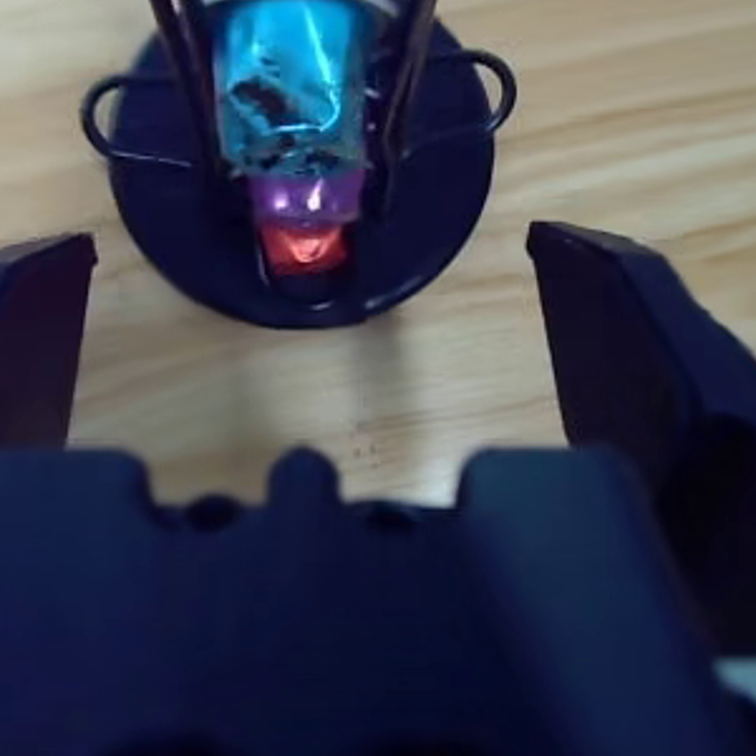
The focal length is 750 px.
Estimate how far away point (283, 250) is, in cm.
17.4
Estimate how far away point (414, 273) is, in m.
0.203
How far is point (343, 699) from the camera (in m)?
0.044
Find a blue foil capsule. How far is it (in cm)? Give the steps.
Position in the image: (293, 44)
Edges: (215, 81), (364, 81)
Apparent size = 364 − 215 = 149 px
Actual size ≈ 2.4 cm
Depth = focal length × actual size ÷ apparent size = 750 × 2.4 ÷ 149 = 12.1 cm
